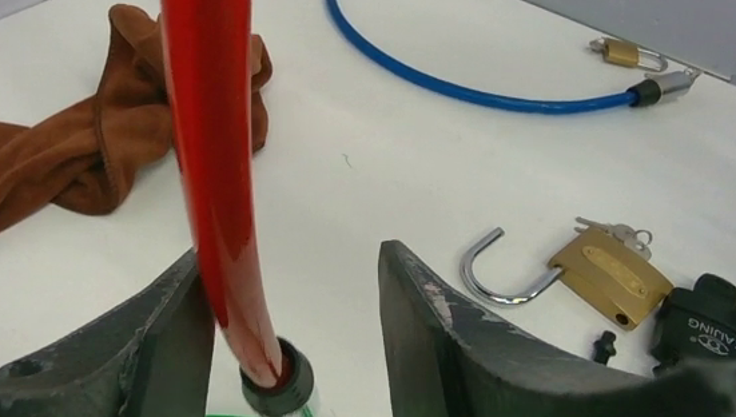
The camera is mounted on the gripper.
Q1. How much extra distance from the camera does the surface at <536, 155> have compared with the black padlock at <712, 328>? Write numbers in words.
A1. Thirteen centimetres.

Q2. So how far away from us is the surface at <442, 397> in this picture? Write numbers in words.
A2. Eight centimetres.

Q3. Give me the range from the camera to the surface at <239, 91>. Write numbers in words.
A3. Seven centimetres.

